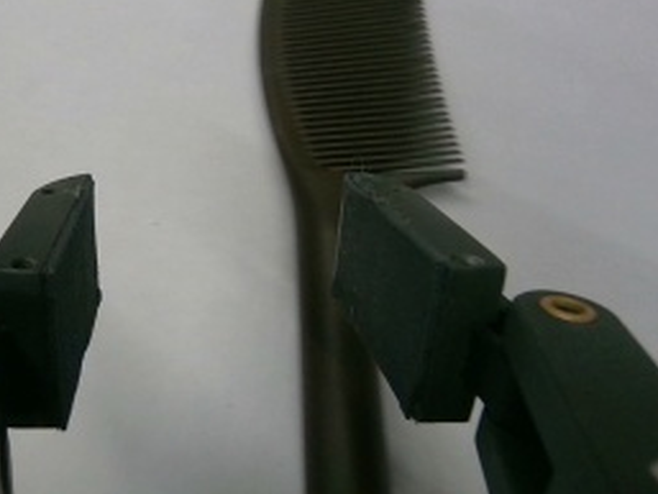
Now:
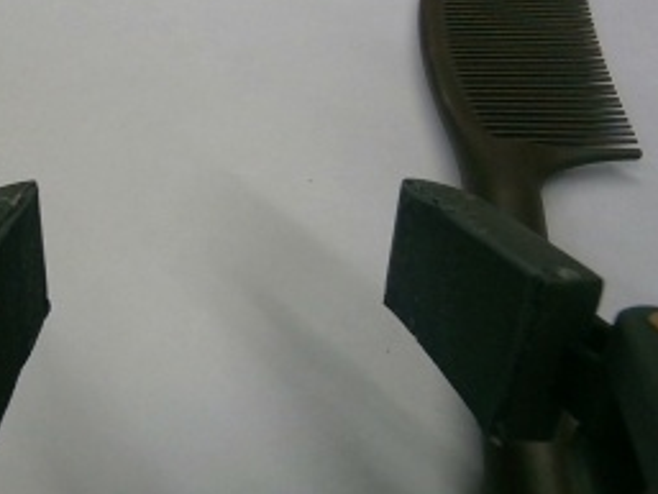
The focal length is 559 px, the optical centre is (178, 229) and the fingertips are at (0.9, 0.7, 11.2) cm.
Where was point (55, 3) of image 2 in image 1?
out of view
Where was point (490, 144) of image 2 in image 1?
[318, 179]
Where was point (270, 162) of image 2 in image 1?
[118, 206]
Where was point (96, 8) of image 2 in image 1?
out of view
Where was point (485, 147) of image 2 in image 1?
[313, 182]
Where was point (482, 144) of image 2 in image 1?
[311, 179]
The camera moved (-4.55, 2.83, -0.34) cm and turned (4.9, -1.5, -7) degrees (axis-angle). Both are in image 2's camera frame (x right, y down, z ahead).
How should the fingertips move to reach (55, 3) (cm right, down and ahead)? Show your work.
Match in image 1: out of view, so can't triangulate
Depth ≈ 25.7 cm
Right of the camera = (x − centre x) × depth / focal length = (55 − 178) × 25.7 / 559 = -5.7 cm
Down from the camera = (y − centre y) × depth / focal length = (3 − 229) × 25.7 / 559 = -10.4 cm
From the fingertips = (right, down, depth) − fingertips = (-5.7, -10.4, 25.7) − (0.9, 0.7, 11.2) = (-6.6, -11.1, 14.5) cm
Would the fingertips close on that exact spot? no
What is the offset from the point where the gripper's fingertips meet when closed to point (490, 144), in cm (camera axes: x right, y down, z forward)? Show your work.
Match in image 1: (318, 179)
Lens distortion: small
Corrected for the turn = (318, 179) rotated by (-4.9, 1.5, 7) degrees = (335, 245)
Shift in x = 335 − 490 = -155 px
Pixels from centre = 335 − 178 = 157 px
Depth = (focal length × move right − pixels from centre × move ahead) / shift = (559 × (-4.55) − 157 × (-0.34)) / (-155) = (-2543.45 − (-53.38)) / (-155) = -2490.07 / (-155) = 16.1 cm
Right of the camera = (x − centre x) × depth / focal length = (490 − 178) × 16.1 / 559 = 9.0 cm
Down from the camera = (y − centre y) × depth / focal length = (144 − 229) × 16.1 / 559 = -2.4 cm
From the fingertips = (right, down, depth) − fingertips = (9.0, -2.4, 16.1) − (0.9, 0.7, 11.2) = (8.1, -3.1, 4.9) cm
Would the fingertips close on that exact spot? no
